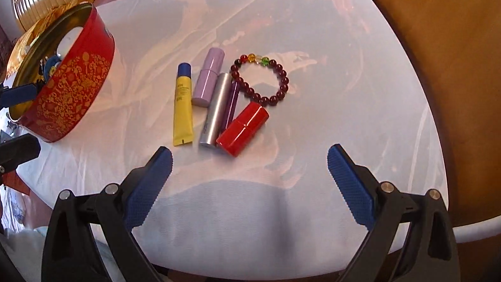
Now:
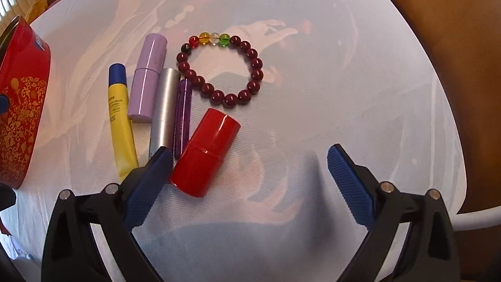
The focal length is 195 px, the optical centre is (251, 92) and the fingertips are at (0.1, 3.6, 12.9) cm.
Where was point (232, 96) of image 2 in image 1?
[266, 98]
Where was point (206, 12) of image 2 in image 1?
[254, 39]
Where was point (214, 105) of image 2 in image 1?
[253, 101]
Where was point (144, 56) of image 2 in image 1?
[208, 61]
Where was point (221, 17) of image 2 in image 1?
[264, 44]
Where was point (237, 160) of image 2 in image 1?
[262, 139]
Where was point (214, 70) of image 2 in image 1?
[255, 80]
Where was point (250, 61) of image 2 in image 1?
[280, 78]
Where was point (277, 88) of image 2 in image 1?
[296, 98]
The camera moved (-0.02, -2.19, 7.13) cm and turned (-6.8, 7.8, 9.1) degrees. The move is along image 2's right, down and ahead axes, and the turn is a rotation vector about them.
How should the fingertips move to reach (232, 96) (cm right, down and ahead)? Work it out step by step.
Match in image 1: (266, 98)
Lens distortion: small
With the camera's turn undone = (266, 98) rotated by (6.8, -7.8, -9.1) degrees = (238, 75)
Parallax in y = 75 - 96 = -21 px
Pixels from centre = 75 - 92 = -17 px
Depth = (focal length * move down - pixels from centre * move ahead) / parallax = (195 * (-2.19) - (-17) * 7.13) / (-21) = (-427.05 - (-121.21)) / (-21) = -305.84 / (-21) = 14.6 cm
Right of the camera = (x - centre x) * depth / focal length = (232 - 251) * 14.6 / 195 = -1.4 cm
Down from the camera = (y - centre y) * depth / focal length = (96 - 92) * 14.6 / 195 = 0.3 cm
Offset = (right, down, depth) - fingertips = (-1.4, 0.3, 14.6) - (0.1, 3.6, 12.9) = (-1.5, -3.3, 1.7) cm
Would closing now pinch that exact spot? no
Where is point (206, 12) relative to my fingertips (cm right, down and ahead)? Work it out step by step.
Match in image 1: (254, 39)
Lens distortion: too large to triangulate
Estimated depth ~ 18.6 cm
Right of the camera ~ -4.6 cm
Down from the camera ~ -8.3 cm
Offset = (right, down, depth) - fingertips = (-4.6, -8.3, 18.6) - (0.1, 3.6, 12.9) = (-4.7, -11.9, 5.7) cm
Would closing now pinch that exact spot? no
